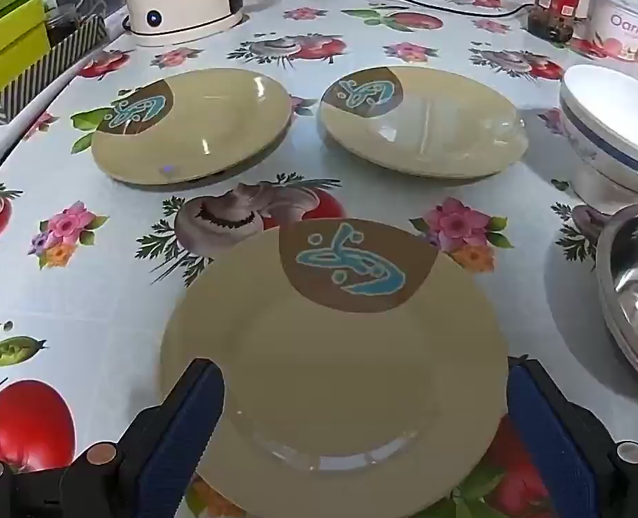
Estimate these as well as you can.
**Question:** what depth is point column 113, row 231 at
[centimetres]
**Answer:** 24.3 centimetres

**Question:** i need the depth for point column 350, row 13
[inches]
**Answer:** 18.8 inches

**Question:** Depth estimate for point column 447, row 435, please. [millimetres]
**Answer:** 154 millimetres

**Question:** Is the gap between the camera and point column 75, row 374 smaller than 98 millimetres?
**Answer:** no

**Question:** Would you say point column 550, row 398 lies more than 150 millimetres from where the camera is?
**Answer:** no

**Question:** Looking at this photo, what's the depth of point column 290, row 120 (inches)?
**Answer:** 12.1 inches

